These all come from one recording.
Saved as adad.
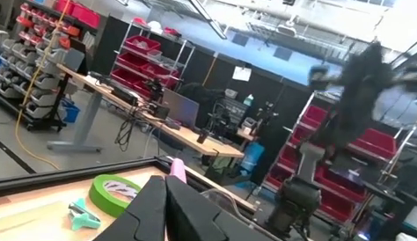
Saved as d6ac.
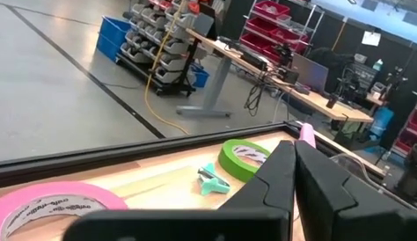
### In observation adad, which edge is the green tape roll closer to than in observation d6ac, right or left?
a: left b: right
a

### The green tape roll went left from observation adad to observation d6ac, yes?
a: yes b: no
b

